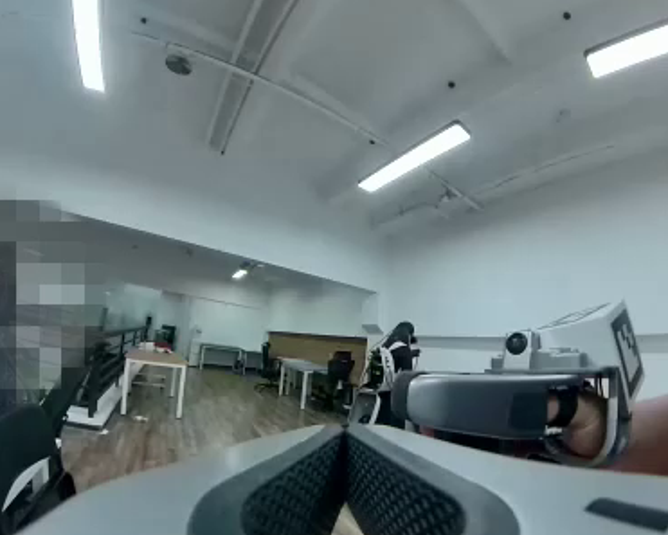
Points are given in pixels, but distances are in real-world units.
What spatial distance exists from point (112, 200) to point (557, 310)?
4676mm

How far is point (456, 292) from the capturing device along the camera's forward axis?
3120 millimetres

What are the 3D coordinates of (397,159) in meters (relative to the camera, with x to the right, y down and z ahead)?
(0.531, -0.928, 2.212)

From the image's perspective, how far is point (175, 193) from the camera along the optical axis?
112.48 inches

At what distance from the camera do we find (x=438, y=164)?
2840 millimetres

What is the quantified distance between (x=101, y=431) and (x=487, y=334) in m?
4.18

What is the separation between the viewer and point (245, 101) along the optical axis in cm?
244.4

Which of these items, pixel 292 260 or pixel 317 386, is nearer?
pixel 292 260

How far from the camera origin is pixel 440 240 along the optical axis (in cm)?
351.9

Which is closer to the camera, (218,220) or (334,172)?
(218,220)

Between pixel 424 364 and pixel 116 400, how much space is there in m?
4.07

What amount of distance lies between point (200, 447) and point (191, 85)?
12.145ft

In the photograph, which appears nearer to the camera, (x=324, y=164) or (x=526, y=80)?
(x=526, y=80)

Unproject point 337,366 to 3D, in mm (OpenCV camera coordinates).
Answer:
(56, 1646, 4289)

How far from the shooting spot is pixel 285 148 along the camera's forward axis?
10.472ft

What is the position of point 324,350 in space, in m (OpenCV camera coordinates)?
(-0.184, 1.646, 5.190)

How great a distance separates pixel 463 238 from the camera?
3209 mm

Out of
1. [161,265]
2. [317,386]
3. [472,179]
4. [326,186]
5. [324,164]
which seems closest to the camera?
[472,179]

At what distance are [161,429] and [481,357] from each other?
368.8 cm

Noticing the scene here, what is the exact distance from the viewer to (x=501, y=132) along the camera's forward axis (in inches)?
87.40

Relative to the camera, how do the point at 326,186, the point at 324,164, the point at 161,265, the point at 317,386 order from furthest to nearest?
1. the point at 161,265
2. the point at 317,386
3. the point at 326,186
4. the point at 324,164

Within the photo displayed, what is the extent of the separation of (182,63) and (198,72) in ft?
3.42

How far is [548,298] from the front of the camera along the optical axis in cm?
221.1
